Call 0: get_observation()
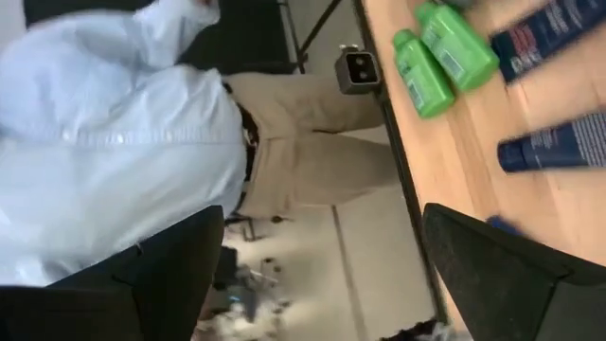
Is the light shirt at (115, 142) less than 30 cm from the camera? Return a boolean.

false

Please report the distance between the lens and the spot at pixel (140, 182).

Roughly 52.0 cm.

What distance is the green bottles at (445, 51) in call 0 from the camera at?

Around 27.3 cm.

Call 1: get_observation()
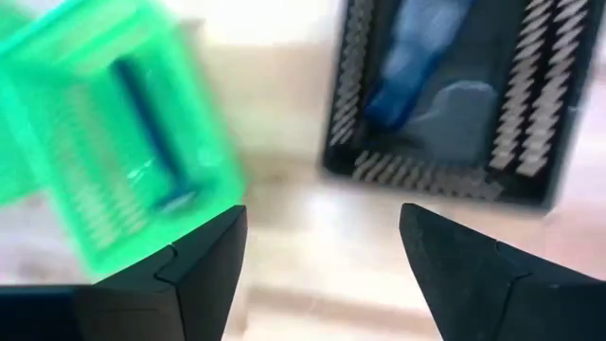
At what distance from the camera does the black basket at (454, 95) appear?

Approximately 17.6 cm.

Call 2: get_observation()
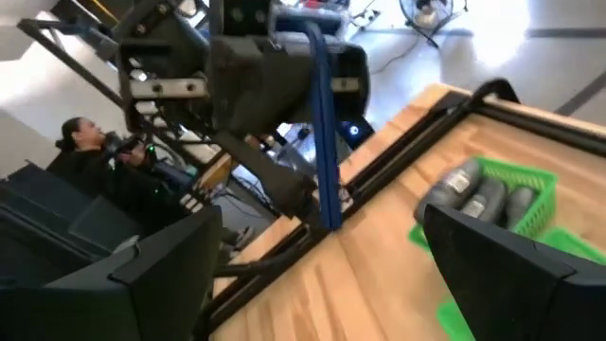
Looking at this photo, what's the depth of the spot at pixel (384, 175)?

Roughly 60.9 cm.

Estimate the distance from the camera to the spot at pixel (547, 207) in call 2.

The depth is 34.6 cm.

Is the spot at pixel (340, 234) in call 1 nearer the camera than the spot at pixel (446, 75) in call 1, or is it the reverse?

That would be the spot at pixel (446, 75) in call 1.

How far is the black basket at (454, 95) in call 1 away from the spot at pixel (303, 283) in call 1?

16.1 cm or so.

